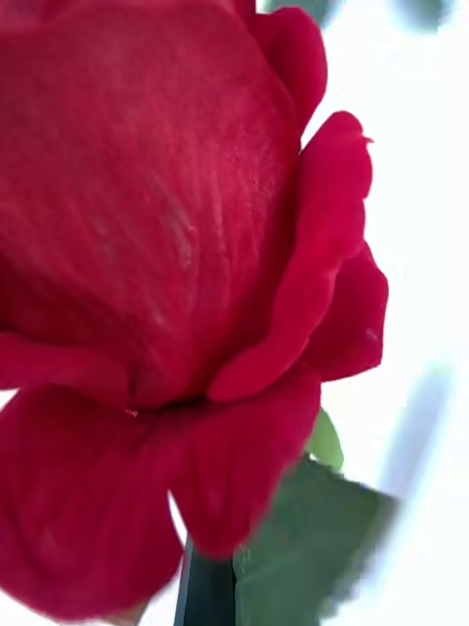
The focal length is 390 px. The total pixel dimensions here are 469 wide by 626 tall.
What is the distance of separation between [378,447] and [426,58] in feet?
0.682

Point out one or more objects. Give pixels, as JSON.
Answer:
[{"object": "green leaf", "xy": [312, 548]}]

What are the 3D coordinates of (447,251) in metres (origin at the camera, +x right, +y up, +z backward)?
(0.114, 0.033, -0.199)

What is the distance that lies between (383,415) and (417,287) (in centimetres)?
7.8

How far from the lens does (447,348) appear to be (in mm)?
211

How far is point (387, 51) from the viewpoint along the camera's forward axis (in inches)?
7.13

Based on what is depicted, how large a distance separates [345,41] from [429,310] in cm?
14.2

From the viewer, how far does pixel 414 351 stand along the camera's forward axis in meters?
0.214

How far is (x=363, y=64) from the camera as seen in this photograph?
0.184 metres

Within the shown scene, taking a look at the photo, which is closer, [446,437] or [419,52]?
[419,52]

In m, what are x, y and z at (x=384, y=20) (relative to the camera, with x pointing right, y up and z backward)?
(0.072, 0.138, -0.178)

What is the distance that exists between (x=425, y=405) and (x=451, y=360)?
0.030 metres

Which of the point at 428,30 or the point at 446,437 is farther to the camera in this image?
the point at 446,437

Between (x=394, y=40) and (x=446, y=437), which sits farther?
(x=446, y=437)

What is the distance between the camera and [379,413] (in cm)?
22.6

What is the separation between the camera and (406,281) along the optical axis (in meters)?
0.206

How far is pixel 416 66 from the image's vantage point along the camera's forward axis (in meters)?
0.181

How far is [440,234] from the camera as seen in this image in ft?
0.648
